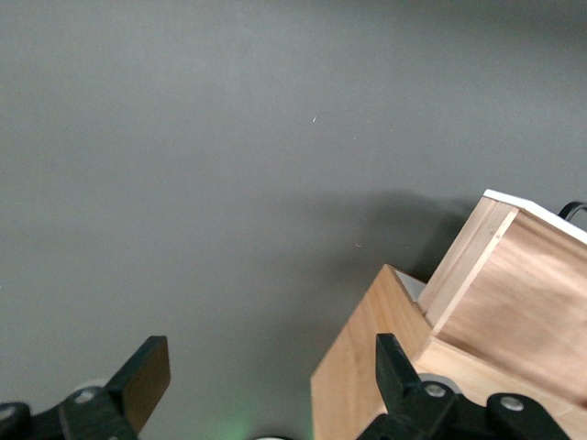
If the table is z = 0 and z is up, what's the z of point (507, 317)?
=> 12.1cm.
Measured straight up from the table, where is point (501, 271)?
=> 11.9cm.
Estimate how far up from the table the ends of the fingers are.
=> 39.8cm.
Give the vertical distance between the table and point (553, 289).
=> 12.3cm.
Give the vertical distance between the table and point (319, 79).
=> 0.0cm.
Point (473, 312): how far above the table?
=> 12.0cm.
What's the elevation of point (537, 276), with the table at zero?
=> 12.2cm.
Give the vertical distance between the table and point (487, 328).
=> 12.1cm.
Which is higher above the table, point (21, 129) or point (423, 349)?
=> Point (423, 349).
